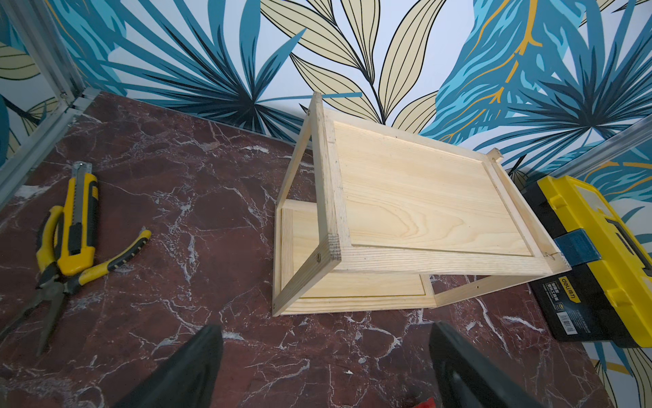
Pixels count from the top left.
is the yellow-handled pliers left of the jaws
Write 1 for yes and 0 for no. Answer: 1
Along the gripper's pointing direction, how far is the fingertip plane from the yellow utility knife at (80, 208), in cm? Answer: 20.3 cm in the pointing direction.
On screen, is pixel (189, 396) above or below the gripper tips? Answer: In the 2D image, pixel (189, 396) is below the gripper tips.
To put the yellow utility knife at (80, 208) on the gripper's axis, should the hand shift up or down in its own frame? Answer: Go down.
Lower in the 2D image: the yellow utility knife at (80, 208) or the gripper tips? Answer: The gripper tips are lower in the 2D image.
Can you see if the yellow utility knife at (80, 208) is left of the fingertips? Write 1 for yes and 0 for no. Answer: 1
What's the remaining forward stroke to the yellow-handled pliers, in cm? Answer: Around 12.8 cm forward.
